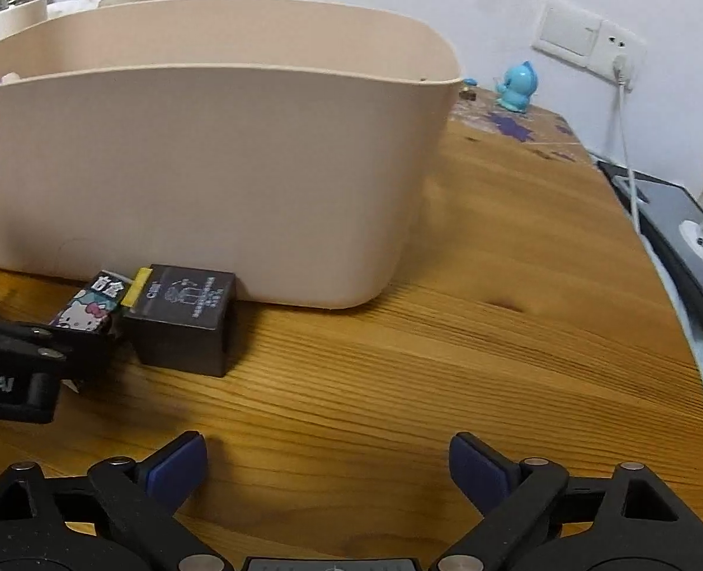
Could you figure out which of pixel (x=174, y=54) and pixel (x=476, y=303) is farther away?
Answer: Pixel (x=174, y=54)
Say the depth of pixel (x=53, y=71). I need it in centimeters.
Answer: 26.2 centimetres
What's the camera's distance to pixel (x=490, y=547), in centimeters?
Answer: 5.9 centimetres
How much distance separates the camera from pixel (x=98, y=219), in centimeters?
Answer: 15.9 centimetres
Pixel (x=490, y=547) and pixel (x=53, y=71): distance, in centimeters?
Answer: 39.7 centimetres
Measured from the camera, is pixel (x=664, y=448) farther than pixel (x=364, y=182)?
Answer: Yes
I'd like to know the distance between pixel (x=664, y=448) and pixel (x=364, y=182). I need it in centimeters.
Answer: 20.5 centimetres
